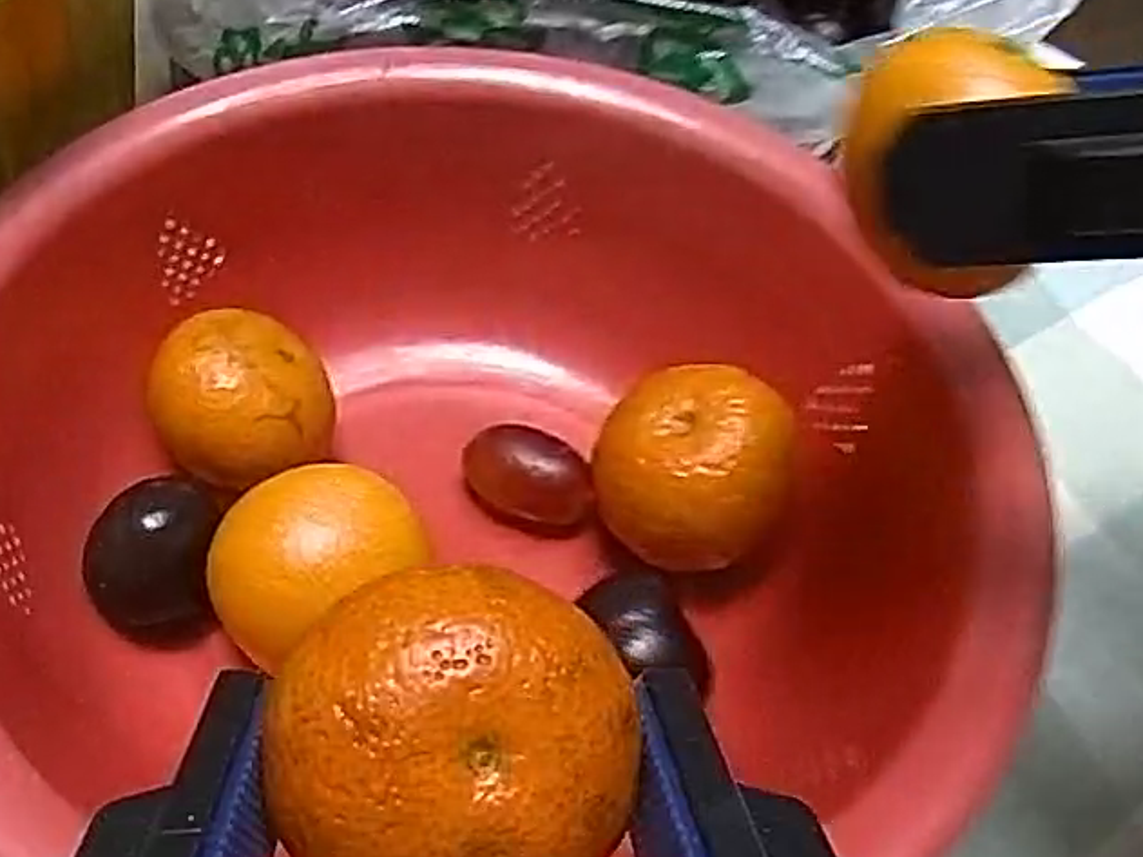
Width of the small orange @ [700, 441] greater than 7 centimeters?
no
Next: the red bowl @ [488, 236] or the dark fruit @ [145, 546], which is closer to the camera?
The dark fruit.
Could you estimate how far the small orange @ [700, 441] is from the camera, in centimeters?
The small orange @ [700, 441] sits about 19.6 centimeters away.
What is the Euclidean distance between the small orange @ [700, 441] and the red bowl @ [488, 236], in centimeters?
I get 7.3 centimeters.
